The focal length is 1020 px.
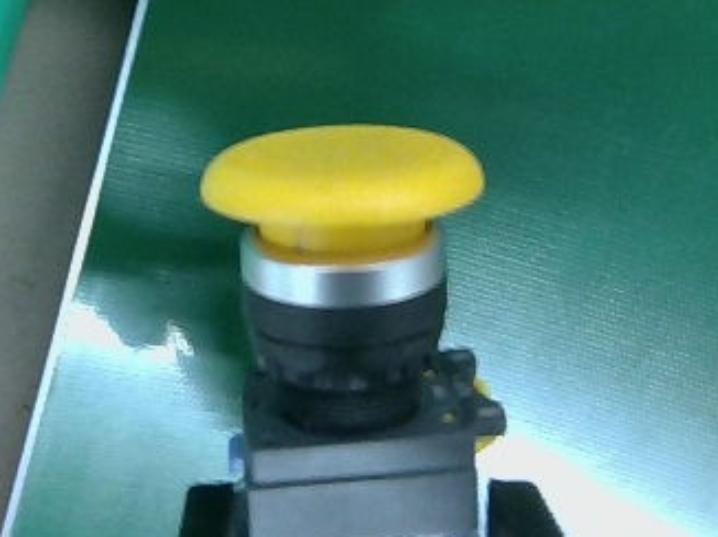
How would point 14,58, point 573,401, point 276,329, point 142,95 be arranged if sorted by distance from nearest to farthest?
point 276,329 < point 142,95 < point 573,401 < point 14,58

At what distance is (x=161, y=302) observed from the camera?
0.186 meters

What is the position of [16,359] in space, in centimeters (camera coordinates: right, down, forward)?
(-8.7, 2.3, 25.9)

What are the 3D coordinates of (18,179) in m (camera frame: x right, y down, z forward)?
(-0.083, -0.022, 0.244)

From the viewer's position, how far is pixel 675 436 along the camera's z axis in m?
0.204

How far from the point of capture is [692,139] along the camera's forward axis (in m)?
0.187

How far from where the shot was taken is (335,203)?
136 mm

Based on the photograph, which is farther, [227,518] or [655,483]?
[655,483]

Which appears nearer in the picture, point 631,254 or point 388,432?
point 388,432

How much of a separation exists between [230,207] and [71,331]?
0.196ft

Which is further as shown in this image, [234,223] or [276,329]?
[234,223]

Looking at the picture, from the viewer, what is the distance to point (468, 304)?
193mm

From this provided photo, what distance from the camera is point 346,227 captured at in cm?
13.8

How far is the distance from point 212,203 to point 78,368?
0.061 metres

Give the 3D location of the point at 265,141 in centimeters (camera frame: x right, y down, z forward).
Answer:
(-1.4, -1.9, 15.1)

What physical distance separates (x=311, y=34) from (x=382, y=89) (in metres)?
0.016

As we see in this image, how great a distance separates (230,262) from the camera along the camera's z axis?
18.6 cm

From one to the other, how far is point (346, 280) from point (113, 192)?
0.199 feet

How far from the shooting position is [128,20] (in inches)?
9.25

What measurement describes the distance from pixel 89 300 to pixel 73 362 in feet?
0.041

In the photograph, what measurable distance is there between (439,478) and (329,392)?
19mm

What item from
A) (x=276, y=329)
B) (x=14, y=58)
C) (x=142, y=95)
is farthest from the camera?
(x=14, y=58)

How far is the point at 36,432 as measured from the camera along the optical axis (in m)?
0.192
